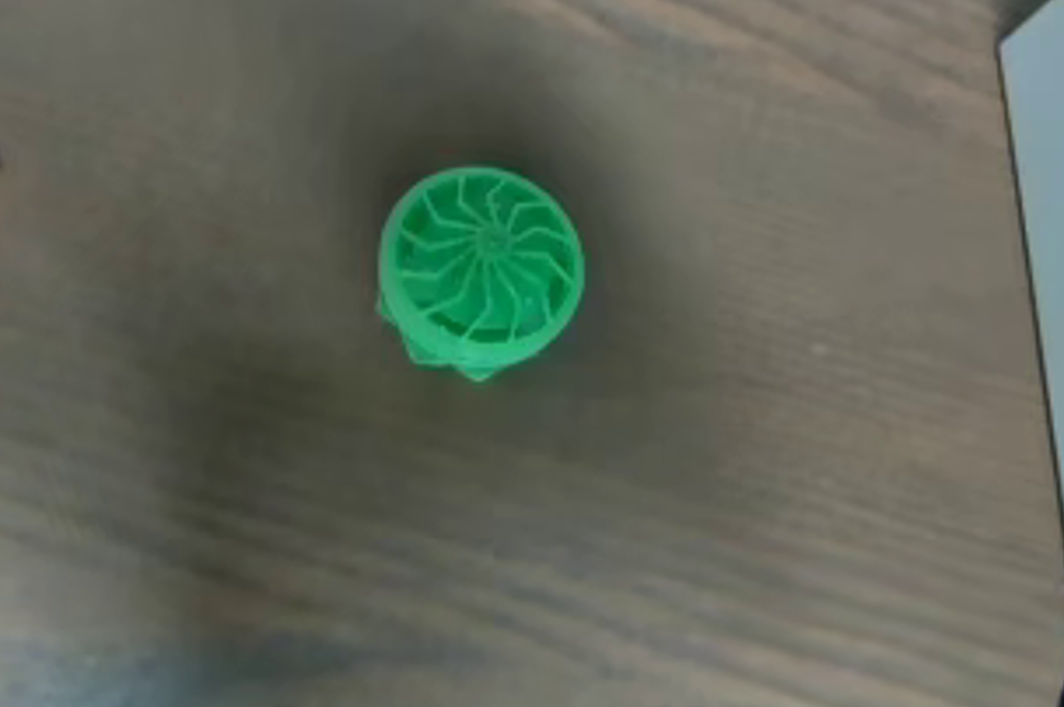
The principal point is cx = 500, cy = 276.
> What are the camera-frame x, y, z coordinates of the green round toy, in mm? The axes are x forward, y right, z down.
282, -5, -4
